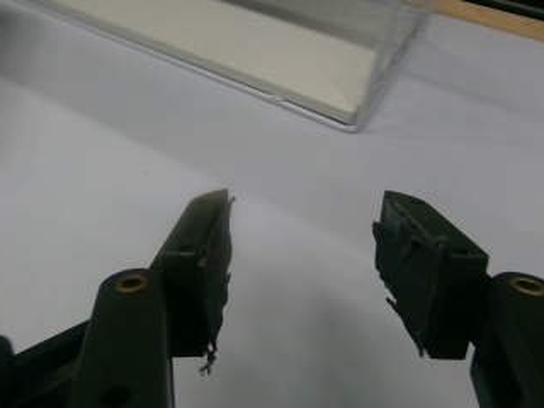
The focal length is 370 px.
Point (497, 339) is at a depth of 65 millimeters.
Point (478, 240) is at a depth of 195 millimeters.
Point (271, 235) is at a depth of 190 millimeters.
